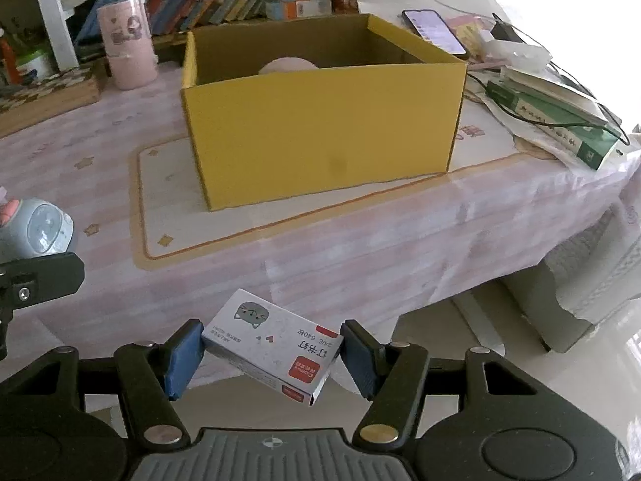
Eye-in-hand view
Q: Which of the open yellow cardboard box near (323, 129) or the small white staple box near (279, 346) would leave less free room in a box after being packed?
A: The open yellow cardboard box.
Q: Someone mistakenly called the bigger of these two the smaller one. Which did they call smaller, the pink cylindrical holder near (129, 43) or the small white staple box near (279, 346)?
A: The pink cylindrical holder.
Q: The pink cylindrical holder near (129, 43) would end up on which side, right or left, if the picture were turned through 180°?
A: Right.
